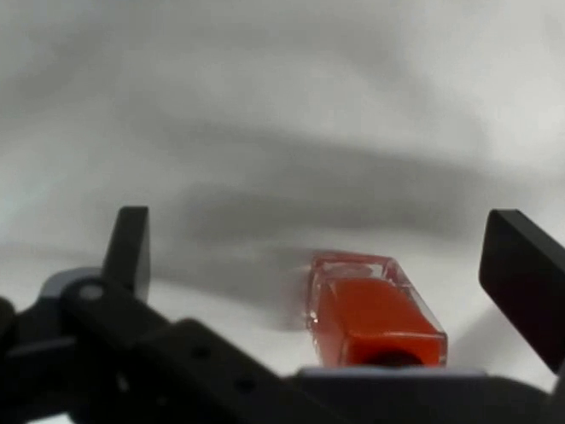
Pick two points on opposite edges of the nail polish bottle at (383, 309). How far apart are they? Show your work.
Real size ≈ 3.4 cm
Edge pixels: (308, 309), (428, 309)
Apparent size = 428 − 308 = 120 px
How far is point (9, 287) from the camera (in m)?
0.193
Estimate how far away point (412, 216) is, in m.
0.189
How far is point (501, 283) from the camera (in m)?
0.151
